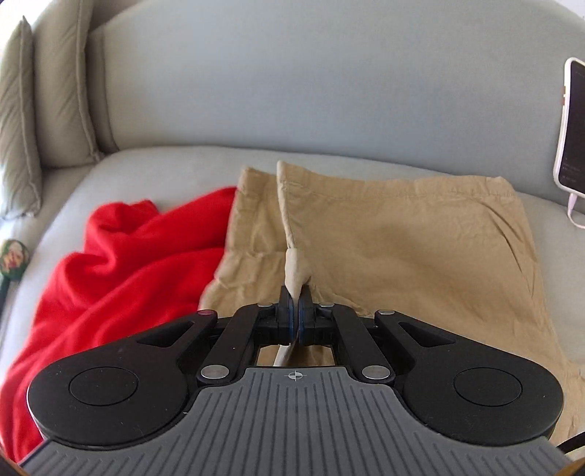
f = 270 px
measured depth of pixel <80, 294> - 15.8 centimetres
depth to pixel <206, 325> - 8.2 centimetres
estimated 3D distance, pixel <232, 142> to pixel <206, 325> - 33.0 centimetres
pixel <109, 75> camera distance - 36.0 centimetres
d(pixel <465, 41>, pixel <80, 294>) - 42.6 centimetres
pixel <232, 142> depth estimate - 36.3 centimetres
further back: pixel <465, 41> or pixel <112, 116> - pixel <112, 116>
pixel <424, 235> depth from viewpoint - 20.6 centimetres
